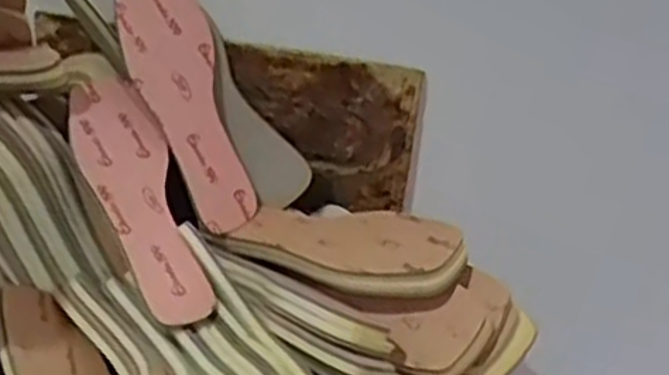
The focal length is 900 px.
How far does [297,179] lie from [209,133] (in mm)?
92

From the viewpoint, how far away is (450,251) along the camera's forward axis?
2.329 ft

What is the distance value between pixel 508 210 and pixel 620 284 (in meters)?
0.130

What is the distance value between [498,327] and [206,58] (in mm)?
332

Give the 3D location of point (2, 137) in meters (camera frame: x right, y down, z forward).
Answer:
(-0.257, -0.039, 0.696)

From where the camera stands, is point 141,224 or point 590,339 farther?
point 590,339

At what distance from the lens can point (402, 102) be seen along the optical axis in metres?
0.774

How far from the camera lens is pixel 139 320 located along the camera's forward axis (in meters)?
0.672

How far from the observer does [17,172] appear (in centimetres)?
69.7

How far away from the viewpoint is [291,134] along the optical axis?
2.686ft

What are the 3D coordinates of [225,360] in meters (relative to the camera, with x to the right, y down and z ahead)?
(-0.082, 0.129, 0.677)

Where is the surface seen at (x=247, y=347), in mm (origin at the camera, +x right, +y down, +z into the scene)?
(-65, 120, 680)

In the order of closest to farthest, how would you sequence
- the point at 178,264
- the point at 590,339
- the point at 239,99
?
the point at 178,264
the point at 239,99
the point at 590,339

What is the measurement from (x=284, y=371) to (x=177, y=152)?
0.216 m

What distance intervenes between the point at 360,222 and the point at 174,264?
157mm

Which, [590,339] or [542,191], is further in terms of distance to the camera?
[590,339]

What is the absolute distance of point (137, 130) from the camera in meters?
0.746

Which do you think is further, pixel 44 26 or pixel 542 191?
pixel 44 26

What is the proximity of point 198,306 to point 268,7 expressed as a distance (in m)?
0.248

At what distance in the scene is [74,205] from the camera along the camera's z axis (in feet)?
2.416

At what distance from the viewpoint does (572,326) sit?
0.874 metres

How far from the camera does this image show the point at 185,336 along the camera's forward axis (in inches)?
26.65

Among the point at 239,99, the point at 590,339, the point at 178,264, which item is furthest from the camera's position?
the point at 590,339
